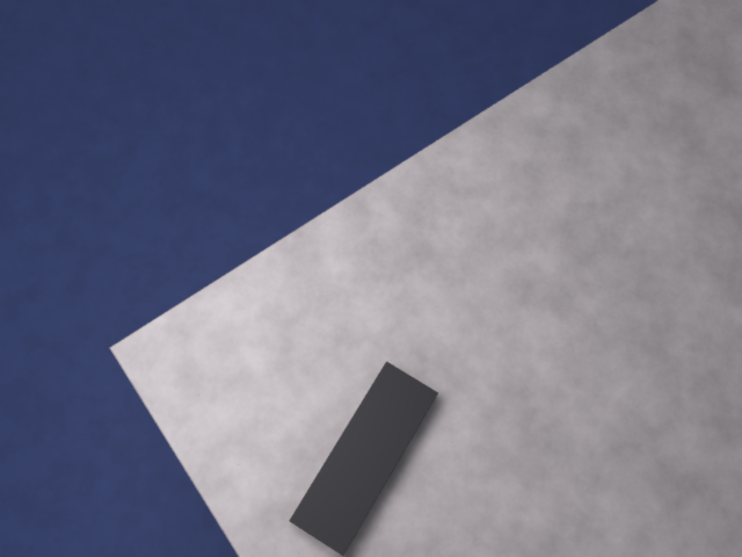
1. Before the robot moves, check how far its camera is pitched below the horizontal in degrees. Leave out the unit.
74
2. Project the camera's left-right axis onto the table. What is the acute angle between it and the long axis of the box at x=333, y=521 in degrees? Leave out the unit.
59
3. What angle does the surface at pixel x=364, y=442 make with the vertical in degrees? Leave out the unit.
90
